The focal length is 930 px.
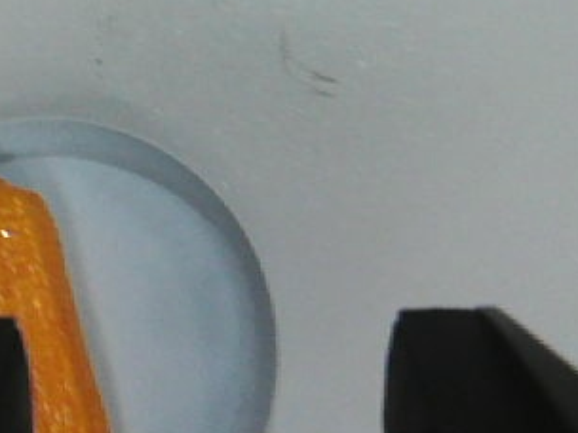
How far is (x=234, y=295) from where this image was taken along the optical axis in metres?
0.36

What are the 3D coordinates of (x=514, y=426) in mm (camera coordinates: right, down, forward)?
(21, 20, 96)

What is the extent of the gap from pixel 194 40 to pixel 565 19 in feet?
0.48

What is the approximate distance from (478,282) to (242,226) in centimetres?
9.2

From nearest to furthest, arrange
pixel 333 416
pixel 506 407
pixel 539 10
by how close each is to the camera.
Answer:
pixel 506 407
pixel 333 416
pixel 539 10

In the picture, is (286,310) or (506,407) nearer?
(506,407)

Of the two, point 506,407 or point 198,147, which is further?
point 198,147

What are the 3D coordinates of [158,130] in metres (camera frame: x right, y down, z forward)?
(-0.052, -0.034, 0.368)

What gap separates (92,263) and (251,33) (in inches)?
4.41

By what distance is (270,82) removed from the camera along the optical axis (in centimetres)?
37.2

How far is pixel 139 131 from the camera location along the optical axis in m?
0.37

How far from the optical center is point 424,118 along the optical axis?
1.225ft

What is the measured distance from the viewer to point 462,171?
371mm

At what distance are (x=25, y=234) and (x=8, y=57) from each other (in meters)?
0.09

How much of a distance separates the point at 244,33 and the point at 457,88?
0.09 meters

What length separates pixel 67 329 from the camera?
1.057ft

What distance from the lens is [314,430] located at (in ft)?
1.17

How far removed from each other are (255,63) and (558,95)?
11.8 centimetres

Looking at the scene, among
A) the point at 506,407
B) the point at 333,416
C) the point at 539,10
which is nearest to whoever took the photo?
the point at 506,407

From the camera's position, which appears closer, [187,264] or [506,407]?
[506,407]

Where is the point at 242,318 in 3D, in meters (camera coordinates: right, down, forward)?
(-0.018, 0.038, 0.359)

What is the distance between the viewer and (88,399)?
0.32 meters

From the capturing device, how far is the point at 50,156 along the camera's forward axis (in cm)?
36.4
